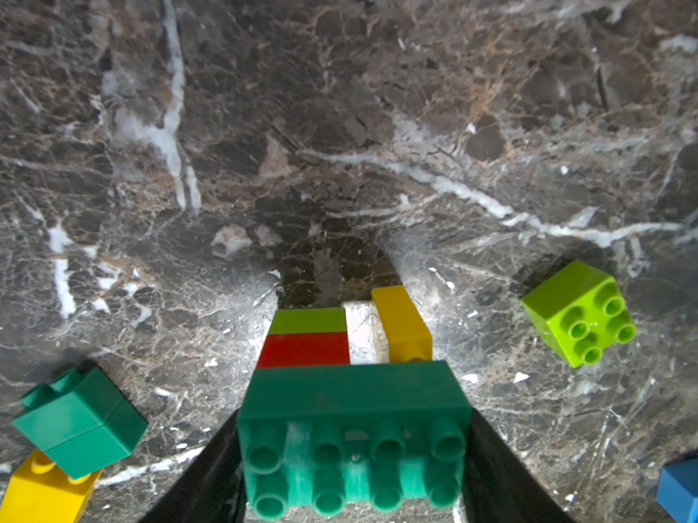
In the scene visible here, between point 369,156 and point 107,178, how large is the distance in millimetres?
101

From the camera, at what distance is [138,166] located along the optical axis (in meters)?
0.11

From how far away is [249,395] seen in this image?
84 millimetres

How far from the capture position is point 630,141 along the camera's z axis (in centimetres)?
12.4

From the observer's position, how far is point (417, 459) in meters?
0.08

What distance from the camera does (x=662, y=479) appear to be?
7.96 inches

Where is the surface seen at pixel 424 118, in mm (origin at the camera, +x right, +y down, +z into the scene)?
(30, -53, 114)

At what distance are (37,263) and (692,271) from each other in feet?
1.00

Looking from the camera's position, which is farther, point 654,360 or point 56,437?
point 654,360

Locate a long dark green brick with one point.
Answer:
[355,398]

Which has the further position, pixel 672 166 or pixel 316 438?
pixel 672 166

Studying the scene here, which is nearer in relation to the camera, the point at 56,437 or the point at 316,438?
the point at 316,438

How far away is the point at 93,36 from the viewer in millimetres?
96

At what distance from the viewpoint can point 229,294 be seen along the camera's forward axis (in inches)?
5.17

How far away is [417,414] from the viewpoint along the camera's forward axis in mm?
80

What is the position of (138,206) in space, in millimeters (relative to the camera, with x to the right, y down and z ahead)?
(-83, -21, 115)

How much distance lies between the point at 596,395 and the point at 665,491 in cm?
10.4

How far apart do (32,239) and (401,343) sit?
0.15m
